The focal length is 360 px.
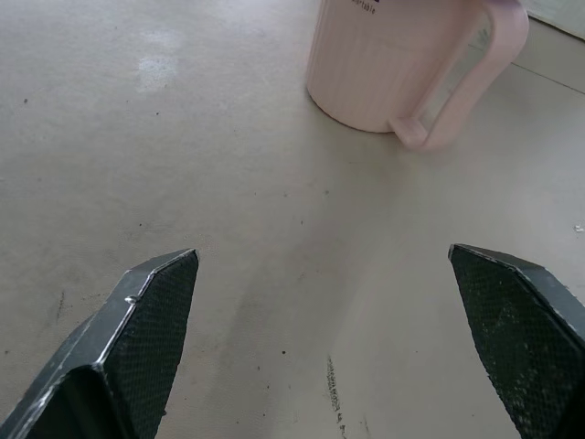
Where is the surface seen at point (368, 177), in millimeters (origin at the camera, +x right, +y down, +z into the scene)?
(41, -21, 184)

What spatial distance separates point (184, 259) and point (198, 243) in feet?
0.187

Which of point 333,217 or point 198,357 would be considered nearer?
point 198,357

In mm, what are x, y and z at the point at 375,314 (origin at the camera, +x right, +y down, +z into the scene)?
(34, 37, 139)

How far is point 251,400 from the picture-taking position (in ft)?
0.385

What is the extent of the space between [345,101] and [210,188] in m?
0.086

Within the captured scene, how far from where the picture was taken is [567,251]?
6.99 inches

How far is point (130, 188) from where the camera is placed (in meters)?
0.157

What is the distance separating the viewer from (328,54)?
180mm

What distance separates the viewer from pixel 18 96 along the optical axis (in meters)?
0.176

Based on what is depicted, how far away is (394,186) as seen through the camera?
0.183 metres

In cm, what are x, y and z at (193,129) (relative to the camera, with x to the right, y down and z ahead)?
(-4.8, -4.5, 18.2)

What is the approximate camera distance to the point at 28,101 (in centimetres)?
17.5

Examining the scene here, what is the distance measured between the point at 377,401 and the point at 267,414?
0.123 ft

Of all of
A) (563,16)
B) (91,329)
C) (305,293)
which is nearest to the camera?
(91,329)

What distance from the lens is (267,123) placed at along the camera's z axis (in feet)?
0.635

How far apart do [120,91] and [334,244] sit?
0.138m

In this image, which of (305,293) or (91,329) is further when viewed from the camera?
(305,293)

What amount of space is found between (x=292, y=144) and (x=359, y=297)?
3.45 inches

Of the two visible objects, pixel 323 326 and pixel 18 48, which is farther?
pixel 18 48

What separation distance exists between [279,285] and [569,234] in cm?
15.6

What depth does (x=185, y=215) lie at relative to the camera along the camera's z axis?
0.504 feet

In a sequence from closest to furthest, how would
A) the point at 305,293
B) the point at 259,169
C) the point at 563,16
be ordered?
1. the point at 305,293
2. the point at 259,169
3. the point at 563,16
